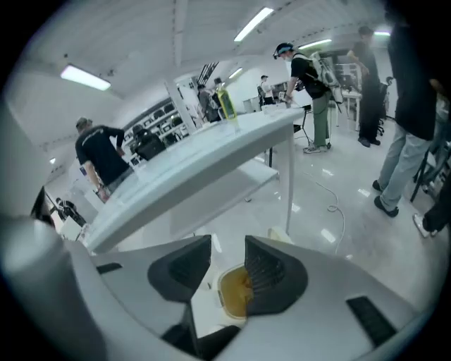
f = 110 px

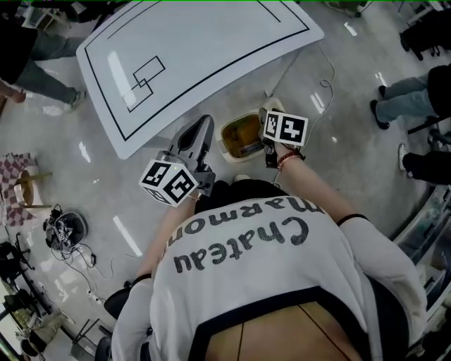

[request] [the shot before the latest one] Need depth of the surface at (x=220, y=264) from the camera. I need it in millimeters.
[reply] 724
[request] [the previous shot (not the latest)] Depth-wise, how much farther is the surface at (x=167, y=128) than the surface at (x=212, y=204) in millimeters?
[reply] 2174
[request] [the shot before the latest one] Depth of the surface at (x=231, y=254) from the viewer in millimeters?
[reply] 759
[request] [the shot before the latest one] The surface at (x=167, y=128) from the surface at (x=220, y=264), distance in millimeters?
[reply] 3276
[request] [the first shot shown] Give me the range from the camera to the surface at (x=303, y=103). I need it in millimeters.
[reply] 2896
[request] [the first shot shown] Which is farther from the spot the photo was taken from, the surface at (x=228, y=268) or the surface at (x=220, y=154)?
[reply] surface at (x=228, y=268)
